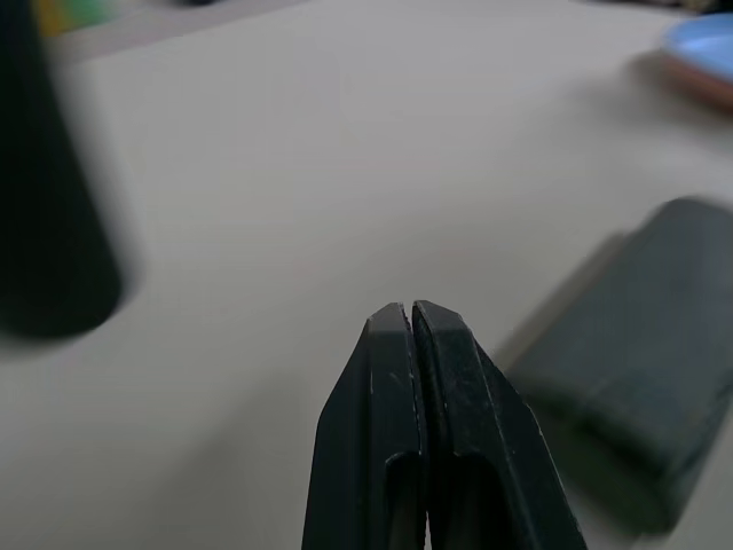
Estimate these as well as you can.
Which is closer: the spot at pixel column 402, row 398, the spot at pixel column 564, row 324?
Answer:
The spot at pixel column 402, row 398
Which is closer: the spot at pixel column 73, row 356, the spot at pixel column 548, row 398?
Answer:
The spot at pixel column 548, row 398
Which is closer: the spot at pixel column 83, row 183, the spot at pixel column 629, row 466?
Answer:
The spot at pixel column 629, row 466
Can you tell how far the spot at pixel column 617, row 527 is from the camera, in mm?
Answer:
124 mm
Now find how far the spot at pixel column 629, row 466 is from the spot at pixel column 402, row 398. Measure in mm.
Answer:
88 mm
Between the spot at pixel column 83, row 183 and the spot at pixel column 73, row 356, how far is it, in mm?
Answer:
63 mm
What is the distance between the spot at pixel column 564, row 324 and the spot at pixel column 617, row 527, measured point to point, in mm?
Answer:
60 mm
